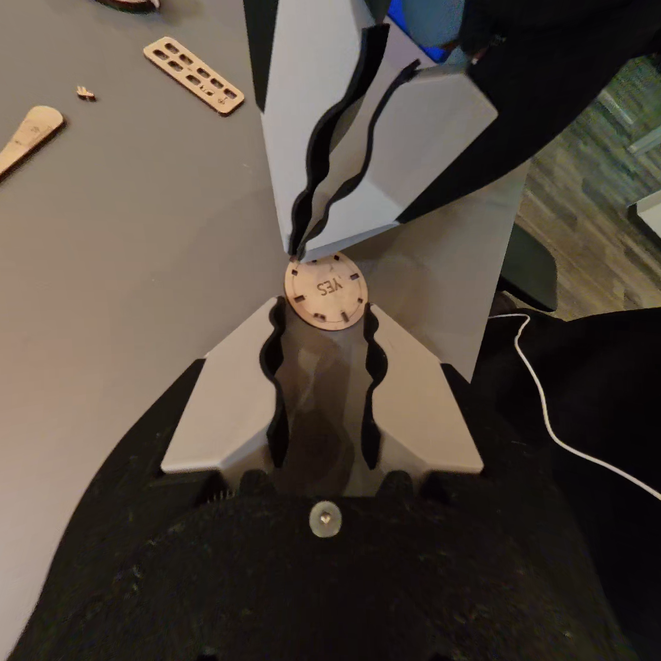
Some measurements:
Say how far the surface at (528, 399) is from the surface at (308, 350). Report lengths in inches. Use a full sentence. The straight-line distance between the surface at (528, 399) and the surface at (308, 350) is 6.1 in.
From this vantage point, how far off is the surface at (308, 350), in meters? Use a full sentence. The distance between the lens and the surface at (308, 350) is 0.152 m.
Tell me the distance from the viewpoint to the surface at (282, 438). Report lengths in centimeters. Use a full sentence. From the viewpoint of this photo, the surface at (282, 438) is 7.1 cm away.
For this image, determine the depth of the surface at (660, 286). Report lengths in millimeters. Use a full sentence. The surface at (660, 286) sits 2089 mm from the camera.
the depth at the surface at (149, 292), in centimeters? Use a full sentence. The range from the camera to the surface at (149, 292) is 13.0 cm.
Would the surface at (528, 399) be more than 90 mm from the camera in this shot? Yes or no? yes
